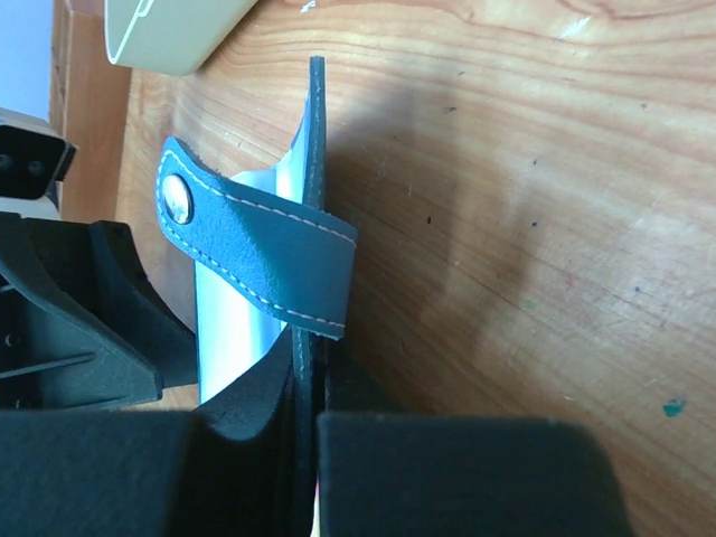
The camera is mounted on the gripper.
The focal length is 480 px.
pixel (441, 63) camera range	11.7 cm
pixel (488, 58) distance from pixel (441, 63)	1.5 cm
nearer to lens (pixel (374, 66) / pixel (204, 375))	pixel (374, 66)
